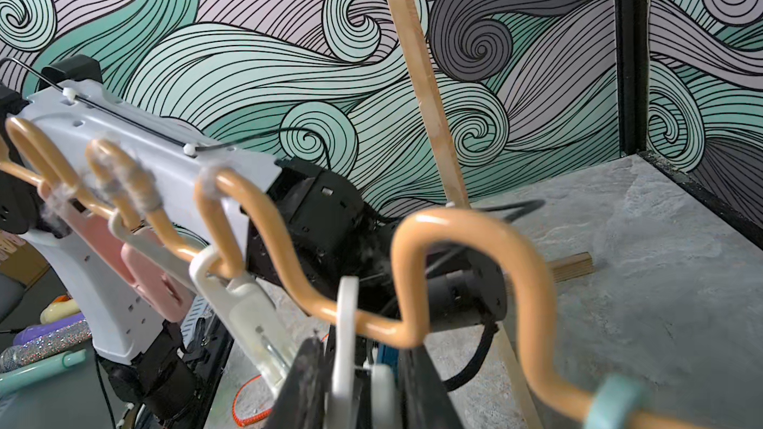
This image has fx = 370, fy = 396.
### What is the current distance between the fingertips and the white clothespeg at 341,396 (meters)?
0.014

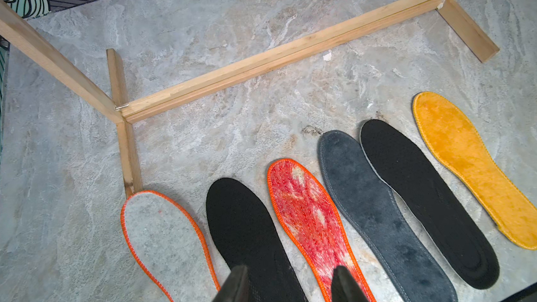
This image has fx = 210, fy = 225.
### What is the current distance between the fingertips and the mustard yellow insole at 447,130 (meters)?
0.339

